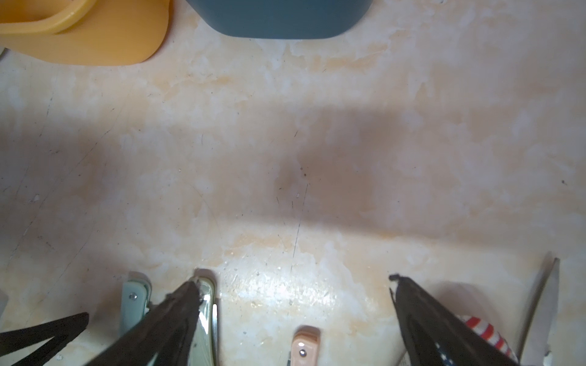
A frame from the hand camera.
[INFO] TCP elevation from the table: 7.5 cm
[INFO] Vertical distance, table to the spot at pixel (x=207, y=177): 0.0 cm
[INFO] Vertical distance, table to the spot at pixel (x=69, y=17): 6.6 cm
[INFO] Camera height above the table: 17.0 cm
